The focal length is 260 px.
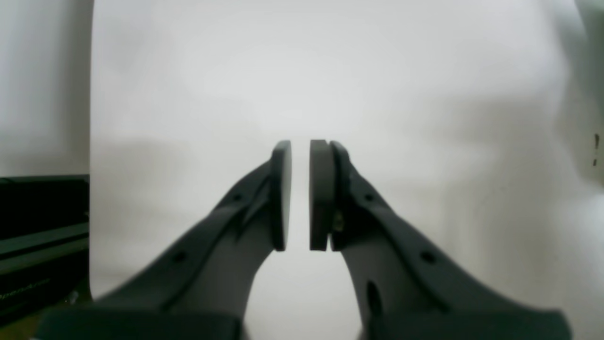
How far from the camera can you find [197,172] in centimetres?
23.9

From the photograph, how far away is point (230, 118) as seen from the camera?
0.235m

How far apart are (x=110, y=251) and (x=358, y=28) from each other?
308mm

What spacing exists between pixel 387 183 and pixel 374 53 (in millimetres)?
107

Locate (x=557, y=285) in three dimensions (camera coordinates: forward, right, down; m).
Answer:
(0.182, 0.181, 0.082)

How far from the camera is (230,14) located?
0.231 metres

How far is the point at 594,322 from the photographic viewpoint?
17.6cm

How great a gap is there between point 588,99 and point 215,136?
0.288 m

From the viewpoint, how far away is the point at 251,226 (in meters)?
0.083

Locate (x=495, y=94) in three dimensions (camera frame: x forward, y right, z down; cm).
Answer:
(19.0, 14.0, -5.8)

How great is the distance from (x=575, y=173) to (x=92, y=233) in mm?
410

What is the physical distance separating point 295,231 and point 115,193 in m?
0.175

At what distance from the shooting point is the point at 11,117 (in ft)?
1.044

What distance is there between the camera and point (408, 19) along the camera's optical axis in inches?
8.00

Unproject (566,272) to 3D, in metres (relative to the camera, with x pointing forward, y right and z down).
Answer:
(0.180, 0.186, 0.071)

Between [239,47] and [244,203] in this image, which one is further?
[239,47]

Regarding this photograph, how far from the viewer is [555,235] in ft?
0.596

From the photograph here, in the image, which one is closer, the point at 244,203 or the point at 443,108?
the point at 244,203

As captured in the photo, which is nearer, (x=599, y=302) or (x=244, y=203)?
(x=244, y=203)

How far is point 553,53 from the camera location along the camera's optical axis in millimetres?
180

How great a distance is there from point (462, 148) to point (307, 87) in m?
0.134
